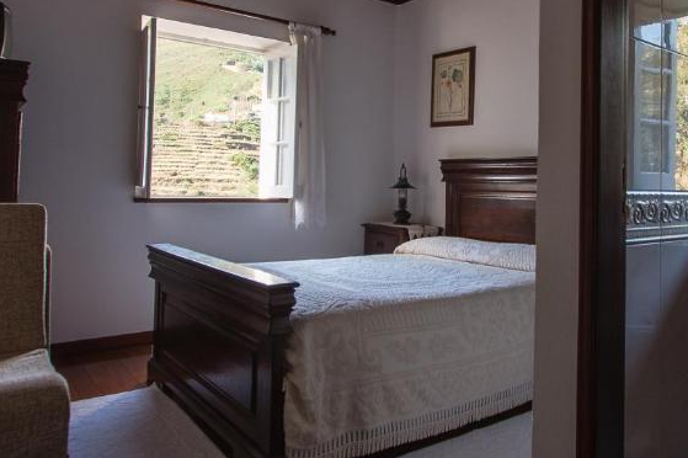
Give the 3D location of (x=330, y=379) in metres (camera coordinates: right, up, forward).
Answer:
(-0.03, -0.52, 2.18)

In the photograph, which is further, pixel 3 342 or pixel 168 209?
pixel 168 209

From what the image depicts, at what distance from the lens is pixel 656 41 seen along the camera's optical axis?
1669 millimetres

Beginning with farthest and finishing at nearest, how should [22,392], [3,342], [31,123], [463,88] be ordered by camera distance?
[463,88] > [31,123] > [3,342] > [22,392]

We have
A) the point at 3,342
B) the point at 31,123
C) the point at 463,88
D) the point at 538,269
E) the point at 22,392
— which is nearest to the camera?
the point at 538,269

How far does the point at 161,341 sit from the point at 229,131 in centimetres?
186

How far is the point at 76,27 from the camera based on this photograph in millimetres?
3686

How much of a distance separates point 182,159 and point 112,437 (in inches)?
83.7

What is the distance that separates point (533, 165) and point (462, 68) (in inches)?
45.4

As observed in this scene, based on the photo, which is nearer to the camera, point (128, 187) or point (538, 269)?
point (538, 269)

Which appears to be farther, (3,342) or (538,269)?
(3,342)

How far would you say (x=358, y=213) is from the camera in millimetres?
4873

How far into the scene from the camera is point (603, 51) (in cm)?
136

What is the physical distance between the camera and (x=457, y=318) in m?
2.44

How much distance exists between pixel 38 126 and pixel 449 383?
2.74 metres

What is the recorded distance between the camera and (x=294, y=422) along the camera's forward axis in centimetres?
213

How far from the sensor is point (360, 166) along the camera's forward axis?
483cm

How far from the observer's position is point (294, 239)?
4.59 m

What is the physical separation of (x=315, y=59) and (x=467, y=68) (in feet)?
3.70

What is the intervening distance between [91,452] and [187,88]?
2571 millimetres

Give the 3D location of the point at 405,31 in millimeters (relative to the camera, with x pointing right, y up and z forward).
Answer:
(521, 1662, 4831)

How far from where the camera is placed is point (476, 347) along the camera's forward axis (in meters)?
2.50

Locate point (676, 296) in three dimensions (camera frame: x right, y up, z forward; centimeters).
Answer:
(103, -21, 176)
